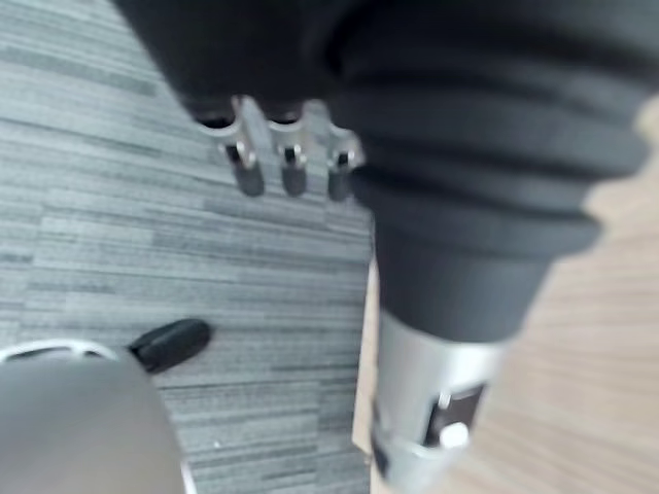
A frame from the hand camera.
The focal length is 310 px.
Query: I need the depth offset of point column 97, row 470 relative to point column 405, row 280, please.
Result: About 0.102 m
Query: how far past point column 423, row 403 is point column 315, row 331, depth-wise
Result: About 0.571 m
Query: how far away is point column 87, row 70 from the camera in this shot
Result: About 0.550 m
